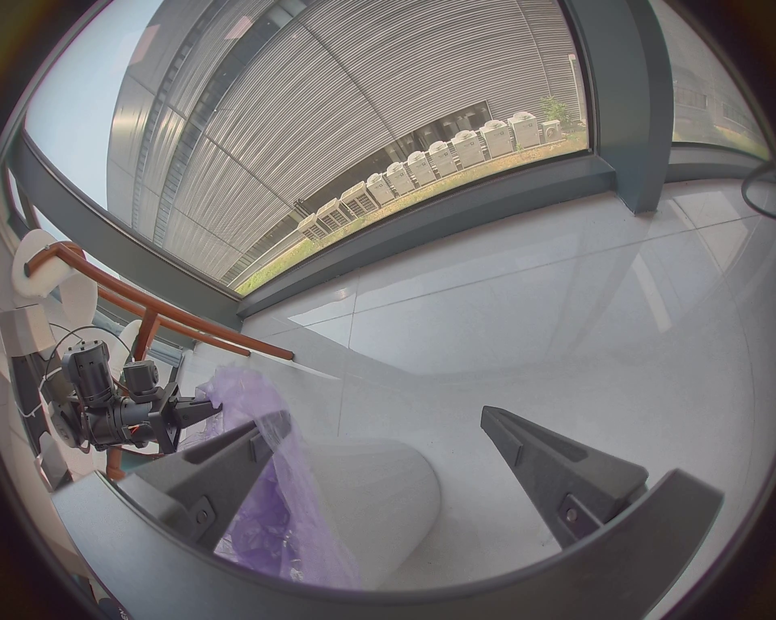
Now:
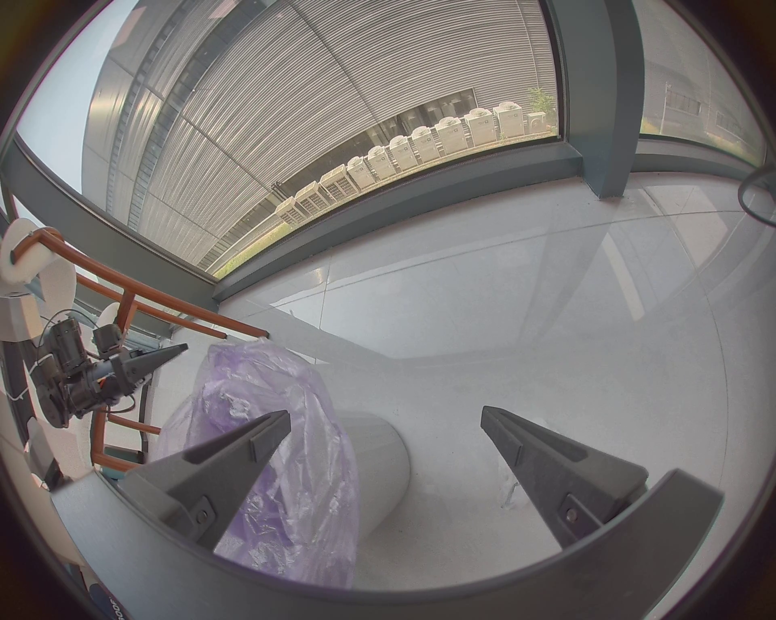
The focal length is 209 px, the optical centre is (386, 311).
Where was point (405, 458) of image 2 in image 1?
[436, 485]
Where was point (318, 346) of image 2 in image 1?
[346, 368]
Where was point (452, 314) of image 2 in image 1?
[486, 337]
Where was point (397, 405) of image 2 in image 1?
[429, 430]
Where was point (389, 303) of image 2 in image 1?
[419, 325]
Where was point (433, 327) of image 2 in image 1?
[467, 351]
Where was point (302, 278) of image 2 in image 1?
[328, 297]
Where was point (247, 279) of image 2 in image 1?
[272, 297]
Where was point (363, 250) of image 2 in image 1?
[391, 270]
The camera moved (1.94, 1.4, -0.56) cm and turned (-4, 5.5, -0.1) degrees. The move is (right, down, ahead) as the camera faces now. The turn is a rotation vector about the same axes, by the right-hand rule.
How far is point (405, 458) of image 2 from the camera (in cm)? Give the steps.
Same point in image 1: (436, 485)
Lens distortion: too large to triangulate
Depth ~ 27.6 cm
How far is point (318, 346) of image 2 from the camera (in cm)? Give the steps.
Same point in image 1: (346, 368)
Lens distortion: small
Without the rotation = (346, 368) rotated by (4, -5.5, 0.1) degrees = (326, 354)
Disparity in x = 326 - 318 = 8 px, too small to triangulate
Depth ~ 45.0 cm
